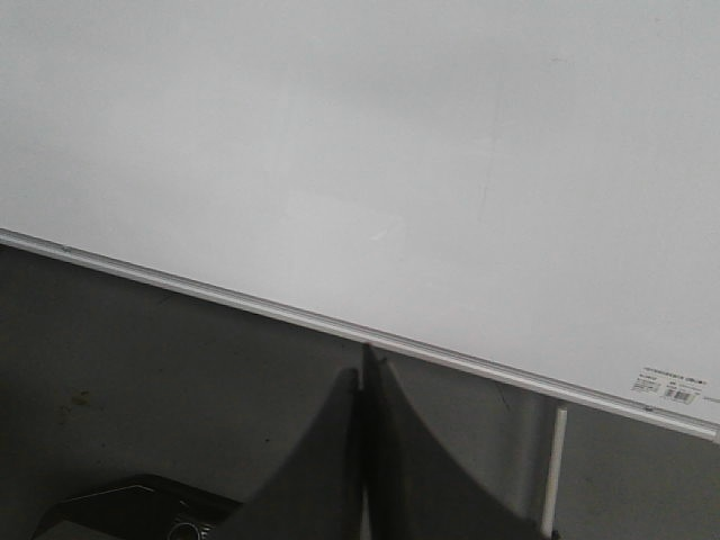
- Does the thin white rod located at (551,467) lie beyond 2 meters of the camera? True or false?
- false
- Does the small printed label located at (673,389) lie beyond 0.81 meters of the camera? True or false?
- false
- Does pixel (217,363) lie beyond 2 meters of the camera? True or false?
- false
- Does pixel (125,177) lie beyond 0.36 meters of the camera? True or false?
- true
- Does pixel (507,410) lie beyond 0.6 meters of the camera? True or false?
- true
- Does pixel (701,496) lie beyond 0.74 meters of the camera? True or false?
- true
